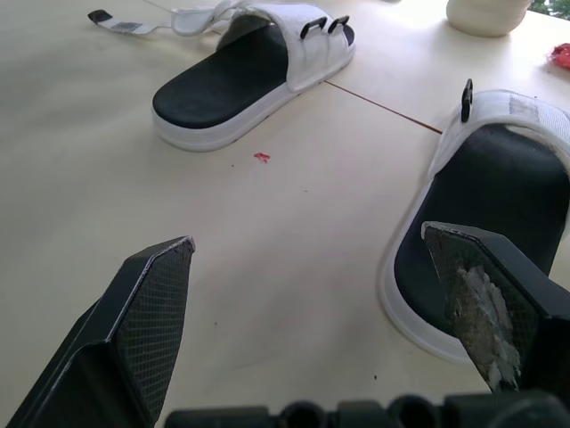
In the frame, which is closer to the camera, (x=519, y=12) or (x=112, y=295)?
(x=112, y=295)

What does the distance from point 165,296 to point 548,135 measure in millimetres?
206

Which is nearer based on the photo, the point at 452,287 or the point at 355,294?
the point at 452,287

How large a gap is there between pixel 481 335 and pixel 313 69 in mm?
294

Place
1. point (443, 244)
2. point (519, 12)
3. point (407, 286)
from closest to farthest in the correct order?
1. point (443, 244)
2. point (407, 286)
3. point (519, 12)

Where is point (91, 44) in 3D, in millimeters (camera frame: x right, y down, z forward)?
(-207, -185, 365)

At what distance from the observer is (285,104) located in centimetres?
30.2

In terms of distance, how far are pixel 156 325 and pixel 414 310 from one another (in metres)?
0.133

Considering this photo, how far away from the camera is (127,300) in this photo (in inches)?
2.55

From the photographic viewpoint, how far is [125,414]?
6.3 centimetres

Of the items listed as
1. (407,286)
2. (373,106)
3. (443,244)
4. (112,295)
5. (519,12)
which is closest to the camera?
(112,295)

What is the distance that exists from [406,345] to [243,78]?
0.238m

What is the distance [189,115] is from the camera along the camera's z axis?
26.0 centimetres

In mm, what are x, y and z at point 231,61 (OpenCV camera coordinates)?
(-47, -139, 306)

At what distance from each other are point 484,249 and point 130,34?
43.0cm

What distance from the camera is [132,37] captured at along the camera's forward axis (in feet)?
1.235

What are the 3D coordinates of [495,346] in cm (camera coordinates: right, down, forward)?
(4.2, 2.6, 6.8)

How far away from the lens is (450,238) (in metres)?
0.086

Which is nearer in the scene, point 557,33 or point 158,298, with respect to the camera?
point 158,298

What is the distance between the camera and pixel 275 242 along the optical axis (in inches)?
8.28

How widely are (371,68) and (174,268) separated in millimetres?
333

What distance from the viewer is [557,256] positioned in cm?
20.8

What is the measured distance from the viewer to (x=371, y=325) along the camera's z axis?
17.7 cm
